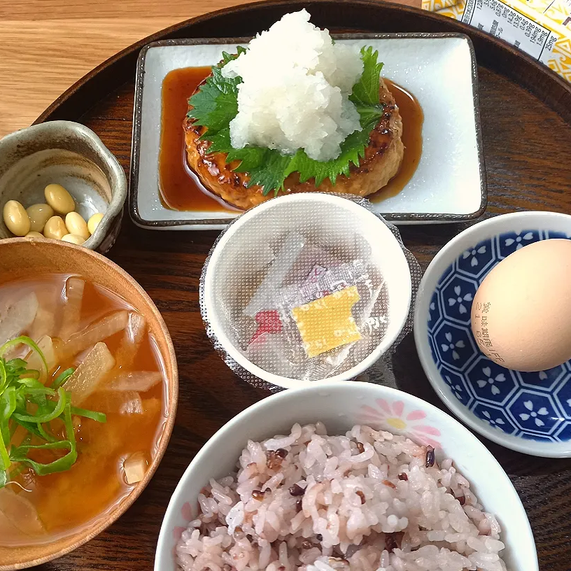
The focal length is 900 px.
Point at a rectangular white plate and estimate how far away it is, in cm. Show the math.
Pixel: (405, 66)
Edge pixels: (133, 130), (477, 124)
Apparent size = sqrt((477 - 133)^2 + (130 - 124)^2) = 344 px
Physical size: about 15.3 cm
Depth = focal length * physical size / apparent size = 900 * 15.3 / 344 = 40.0 cm
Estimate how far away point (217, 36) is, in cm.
40.7
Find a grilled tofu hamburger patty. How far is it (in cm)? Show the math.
Pixel: (353, 184)
Edge pixels: (196, 175), (403, 152)
Apparent size = sqrt((403 - 196)^2 + (175 - 152)^2) = 208 px
Physical size: about 9.0 cm
Depth = focal length * physical size / apparent size = 900 * 9.0 / 208 = 38.9 cm
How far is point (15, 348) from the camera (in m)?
0.33
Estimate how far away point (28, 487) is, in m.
0.33
